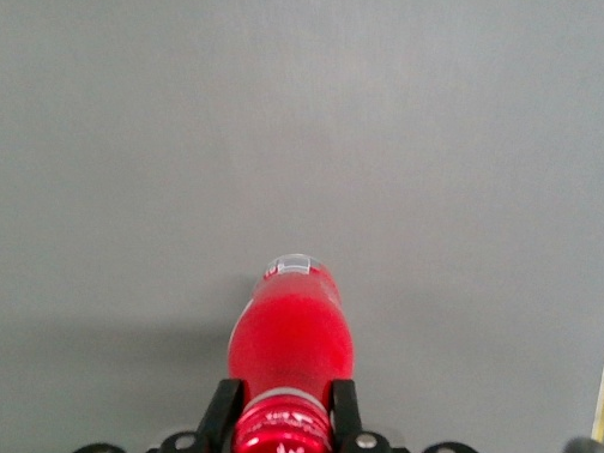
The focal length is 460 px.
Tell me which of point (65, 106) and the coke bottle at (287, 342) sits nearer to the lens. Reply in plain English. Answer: Checking point (65, 106) against the coke bottle at (287, 342), the one with less depth is the coke bottle at (287, 342).
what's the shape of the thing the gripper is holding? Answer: roughly cylindrical, rounded and tapered
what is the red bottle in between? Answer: the two black gripper fingers
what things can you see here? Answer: a red bottle, black gripper fingers, a plain grey surface
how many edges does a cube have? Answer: 12 edges
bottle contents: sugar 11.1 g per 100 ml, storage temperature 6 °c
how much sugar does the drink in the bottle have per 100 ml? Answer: it has 11.1 g of sugar per 100 ml.
